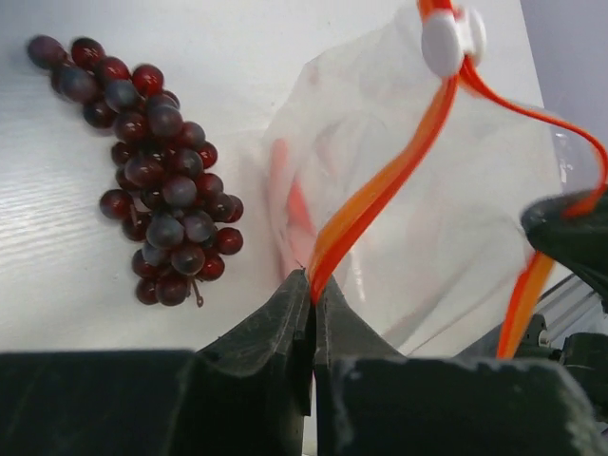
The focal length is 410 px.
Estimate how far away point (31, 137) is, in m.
0.258
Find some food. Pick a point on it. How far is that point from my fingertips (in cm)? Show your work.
Where the fingertips would meet: pixel (316, 278), depth ≈ 14.9 cm
Food: pixel (162, 151), depth ≈ 25.1 cm
Ahead = object depth - fingertip depth = 25.1 - 14.9 = 10.2 cm
Right of the fingertips ≈ -9.7 cm
Down from the fingertips ≈ -6.6 cm
Total distance = √(ahead² + right² + down²) = √(10.2² + (-9.7)² + (-6.6)²) = 15.5 cm
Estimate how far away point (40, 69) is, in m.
0.264
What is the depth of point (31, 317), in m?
0.250
